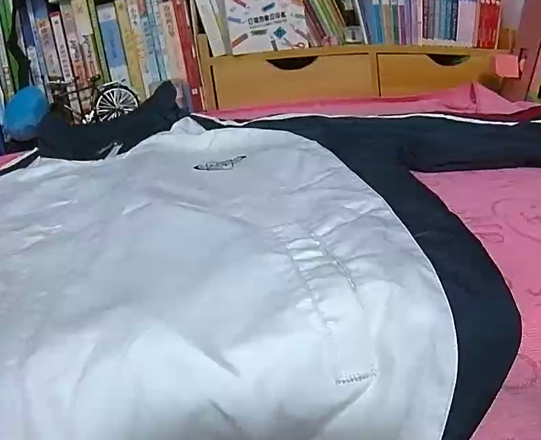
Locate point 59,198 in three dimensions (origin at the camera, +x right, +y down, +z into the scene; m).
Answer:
(-0.166, -0.022, 0.389)

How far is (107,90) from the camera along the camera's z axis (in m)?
0.718

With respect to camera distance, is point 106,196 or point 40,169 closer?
point 106,196

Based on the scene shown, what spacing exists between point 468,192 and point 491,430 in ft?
0.618

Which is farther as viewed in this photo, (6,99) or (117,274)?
(6,99)

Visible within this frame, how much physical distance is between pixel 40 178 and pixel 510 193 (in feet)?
1.383

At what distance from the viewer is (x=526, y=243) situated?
0.851 ft

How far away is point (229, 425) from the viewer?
0.168 metres

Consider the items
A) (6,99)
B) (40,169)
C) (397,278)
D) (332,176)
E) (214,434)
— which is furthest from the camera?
(6,99)

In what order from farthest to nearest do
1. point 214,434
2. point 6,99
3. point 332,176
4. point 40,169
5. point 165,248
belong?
point 6,99 → point 40,169 → point 332,176 → point 165,248 → point 214,434

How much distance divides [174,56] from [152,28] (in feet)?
0.176

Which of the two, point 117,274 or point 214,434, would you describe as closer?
point 214,434

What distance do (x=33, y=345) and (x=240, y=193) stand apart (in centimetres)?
18.6

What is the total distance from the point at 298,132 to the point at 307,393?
334 millimetres

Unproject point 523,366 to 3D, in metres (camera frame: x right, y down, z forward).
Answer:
(0.108, 0.055, 0.192)

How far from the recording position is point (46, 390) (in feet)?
0.556

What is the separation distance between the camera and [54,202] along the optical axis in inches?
15.18

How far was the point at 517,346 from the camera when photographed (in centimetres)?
19.2

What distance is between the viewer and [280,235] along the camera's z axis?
0.262m

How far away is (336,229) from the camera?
0.257m

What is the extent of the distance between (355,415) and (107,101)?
0.651 m

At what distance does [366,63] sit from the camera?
0.717 metres

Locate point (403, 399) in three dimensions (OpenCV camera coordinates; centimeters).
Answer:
(5.1, 6.5, 18.0)
